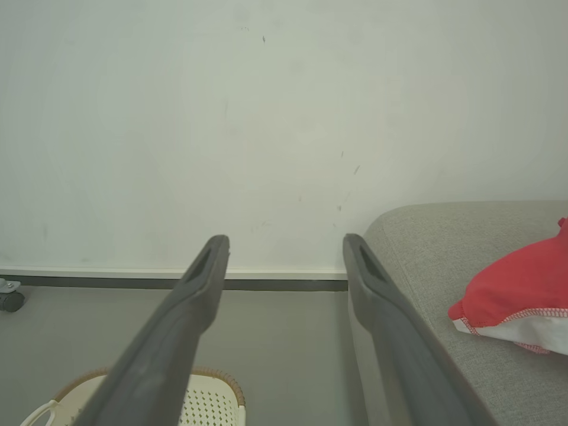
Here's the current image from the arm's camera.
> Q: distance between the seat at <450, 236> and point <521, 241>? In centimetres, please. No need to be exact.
Looks like 8 centimetres.
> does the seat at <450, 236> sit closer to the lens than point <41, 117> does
Yes.
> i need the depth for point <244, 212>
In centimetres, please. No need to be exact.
Its depth is about 70 centimetres.
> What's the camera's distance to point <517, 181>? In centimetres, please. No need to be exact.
It's roughly 60 centimetres from the lens.
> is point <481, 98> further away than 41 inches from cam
No.
